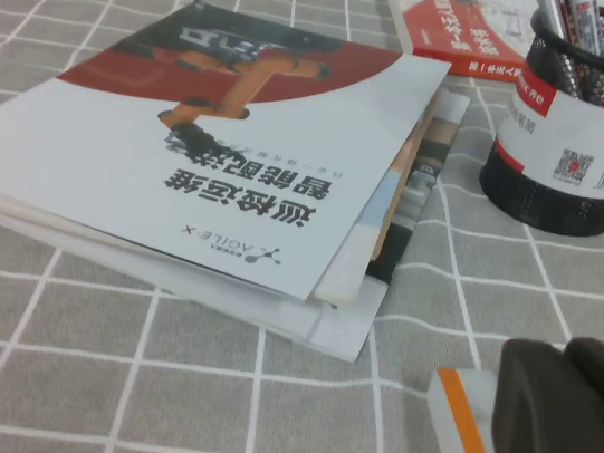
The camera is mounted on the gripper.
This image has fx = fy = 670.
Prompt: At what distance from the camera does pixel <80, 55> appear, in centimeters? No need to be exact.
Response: 48 centimeters

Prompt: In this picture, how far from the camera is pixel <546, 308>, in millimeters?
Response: 334 millimeters

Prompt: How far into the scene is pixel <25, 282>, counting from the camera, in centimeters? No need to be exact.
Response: 30 centimeters

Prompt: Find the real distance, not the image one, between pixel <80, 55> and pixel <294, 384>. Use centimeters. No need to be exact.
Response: 31 centimeters

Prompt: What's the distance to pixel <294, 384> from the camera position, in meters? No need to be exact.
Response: 0.27 meters

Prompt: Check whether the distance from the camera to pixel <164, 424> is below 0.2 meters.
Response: No

